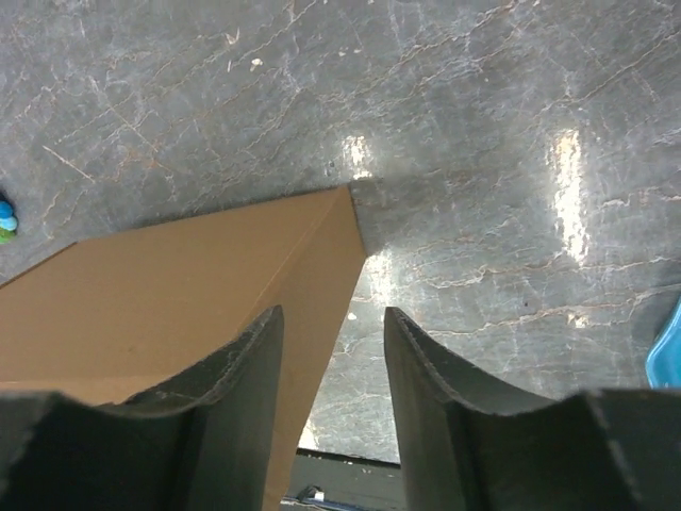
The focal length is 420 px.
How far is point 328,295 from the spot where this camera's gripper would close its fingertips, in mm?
95

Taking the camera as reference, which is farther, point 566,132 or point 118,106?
point 118,106

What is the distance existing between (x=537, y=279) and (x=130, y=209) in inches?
13.83

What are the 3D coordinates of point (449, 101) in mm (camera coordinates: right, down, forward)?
(69, -96, 257)

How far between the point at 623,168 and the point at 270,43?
23.6 cm

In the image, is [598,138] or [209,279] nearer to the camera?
[209,279]

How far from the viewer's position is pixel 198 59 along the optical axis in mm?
308

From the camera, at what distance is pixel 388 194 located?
0.292 meters

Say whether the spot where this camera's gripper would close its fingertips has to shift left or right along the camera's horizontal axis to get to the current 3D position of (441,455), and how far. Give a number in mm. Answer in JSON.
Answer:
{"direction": "right", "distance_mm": 18}

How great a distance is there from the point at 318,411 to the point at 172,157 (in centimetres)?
26.3

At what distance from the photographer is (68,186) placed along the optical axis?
0.408 metres

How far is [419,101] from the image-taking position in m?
0.263

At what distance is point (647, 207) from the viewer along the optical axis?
238 millimetres

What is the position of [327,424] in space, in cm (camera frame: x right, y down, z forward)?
(-1.1, 15.9, 39.3)

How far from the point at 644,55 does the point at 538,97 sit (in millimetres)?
51

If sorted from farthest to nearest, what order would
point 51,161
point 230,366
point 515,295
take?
point 51,161, point 515,295, point 230,366

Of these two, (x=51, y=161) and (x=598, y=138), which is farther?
(x=51, y=161)

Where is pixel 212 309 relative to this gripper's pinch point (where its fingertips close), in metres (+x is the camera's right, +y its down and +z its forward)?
(-0.053, 0.002, 0.032)

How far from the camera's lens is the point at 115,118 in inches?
14.03

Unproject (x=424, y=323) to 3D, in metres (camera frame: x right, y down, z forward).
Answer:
(0.065, 0.051, 0.317)

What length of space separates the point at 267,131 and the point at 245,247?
0.110 meters

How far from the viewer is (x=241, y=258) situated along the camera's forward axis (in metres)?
0.227

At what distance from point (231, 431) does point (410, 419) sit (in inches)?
1.55

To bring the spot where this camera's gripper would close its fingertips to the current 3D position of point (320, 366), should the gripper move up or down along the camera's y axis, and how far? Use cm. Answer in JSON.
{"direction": "down", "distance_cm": 3.9}

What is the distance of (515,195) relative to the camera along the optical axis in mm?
262

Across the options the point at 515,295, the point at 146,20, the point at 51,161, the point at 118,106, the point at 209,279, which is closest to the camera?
the point at 209,279

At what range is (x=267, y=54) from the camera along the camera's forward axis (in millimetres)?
288
